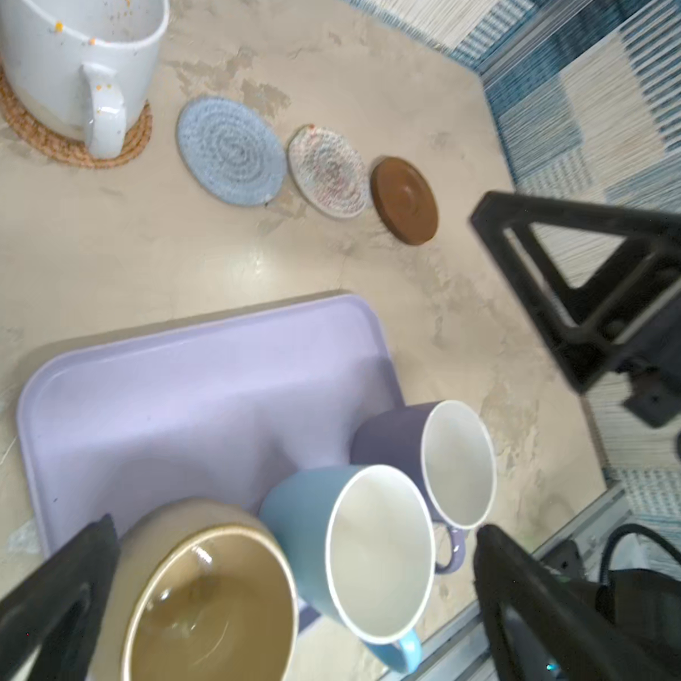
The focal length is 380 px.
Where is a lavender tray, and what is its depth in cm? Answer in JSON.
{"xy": [203, 410], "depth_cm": 28.4}
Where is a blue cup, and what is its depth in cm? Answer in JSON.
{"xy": [316, 507], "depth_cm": 21.8}
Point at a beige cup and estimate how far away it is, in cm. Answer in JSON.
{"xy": [199, 620], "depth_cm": 22.4}
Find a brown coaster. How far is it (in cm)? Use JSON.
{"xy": [55, 145], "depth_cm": 27.3}
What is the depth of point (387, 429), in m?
0.31
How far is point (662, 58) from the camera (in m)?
0.55
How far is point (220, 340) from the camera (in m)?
0.30
